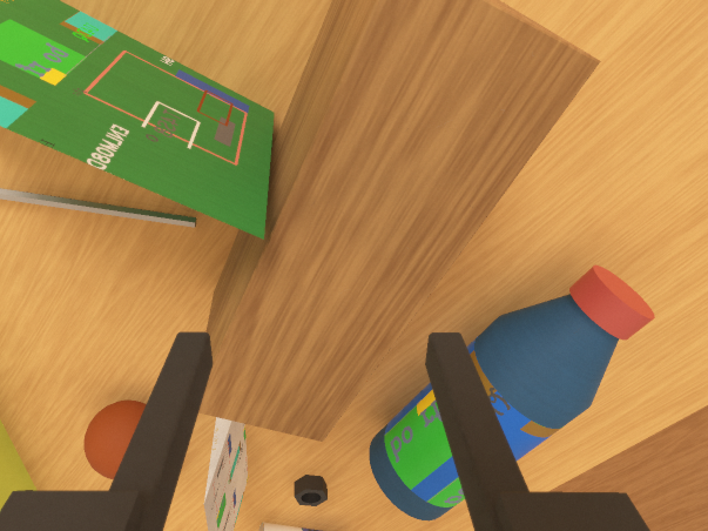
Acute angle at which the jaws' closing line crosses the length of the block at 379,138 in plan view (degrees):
66°
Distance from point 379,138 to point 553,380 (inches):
6 inches
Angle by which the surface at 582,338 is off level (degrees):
41°
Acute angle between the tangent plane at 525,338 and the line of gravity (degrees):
12°
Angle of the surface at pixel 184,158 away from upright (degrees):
0°
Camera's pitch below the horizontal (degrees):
53°
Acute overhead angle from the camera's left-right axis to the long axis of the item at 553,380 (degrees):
57°
